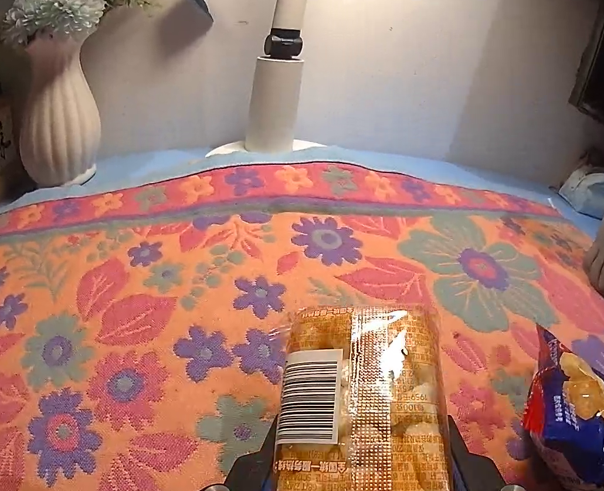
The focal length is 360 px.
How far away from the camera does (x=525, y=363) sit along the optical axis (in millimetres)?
169

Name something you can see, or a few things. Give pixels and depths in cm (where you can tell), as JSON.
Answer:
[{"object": "white ribbed vase", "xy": [60, 111]}, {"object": "floral cloth", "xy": [121, 328], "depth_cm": 16.7}]

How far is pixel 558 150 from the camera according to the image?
487 millimetres

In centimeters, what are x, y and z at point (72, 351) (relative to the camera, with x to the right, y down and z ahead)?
(-11.9, 4.4, 15.1)

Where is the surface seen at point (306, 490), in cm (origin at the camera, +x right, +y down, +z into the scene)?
(-0.1, 5.7, 7.1)

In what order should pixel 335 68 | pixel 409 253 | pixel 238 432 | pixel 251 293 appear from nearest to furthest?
pixel 238 432 → pixel 251 293 → pixel 409 253 → pixel 335 68

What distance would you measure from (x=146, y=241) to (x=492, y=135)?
0.48m

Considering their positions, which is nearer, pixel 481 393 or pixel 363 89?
pixel 481 393

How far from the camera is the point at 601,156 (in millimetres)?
492

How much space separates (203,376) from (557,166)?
0.63 m

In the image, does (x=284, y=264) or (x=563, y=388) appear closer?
(x=563, y=388)

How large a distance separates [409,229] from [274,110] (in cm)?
17.8

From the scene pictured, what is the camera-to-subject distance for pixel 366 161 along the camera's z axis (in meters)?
0.43

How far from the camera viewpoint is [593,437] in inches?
3.43

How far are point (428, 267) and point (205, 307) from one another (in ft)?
0.48

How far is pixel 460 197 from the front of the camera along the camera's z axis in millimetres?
331

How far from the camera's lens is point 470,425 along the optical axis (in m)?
0.14

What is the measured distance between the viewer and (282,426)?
8.5cm
